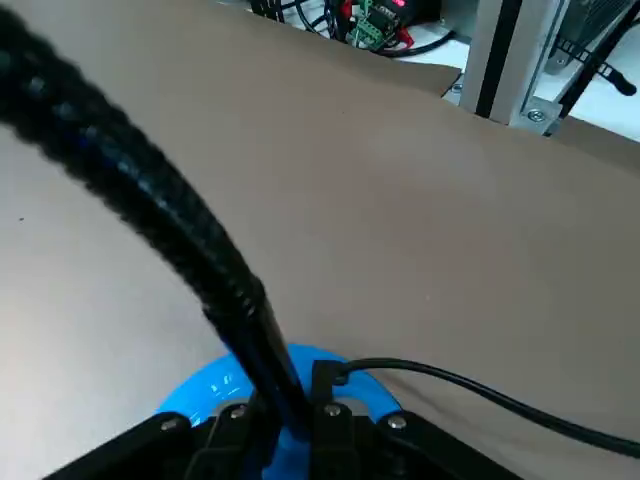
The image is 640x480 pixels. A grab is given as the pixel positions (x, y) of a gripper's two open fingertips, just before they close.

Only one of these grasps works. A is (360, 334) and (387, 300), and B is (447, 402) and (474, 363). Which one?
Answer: B

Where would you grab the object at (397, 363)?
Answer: [[443, 409], [452, 351]]

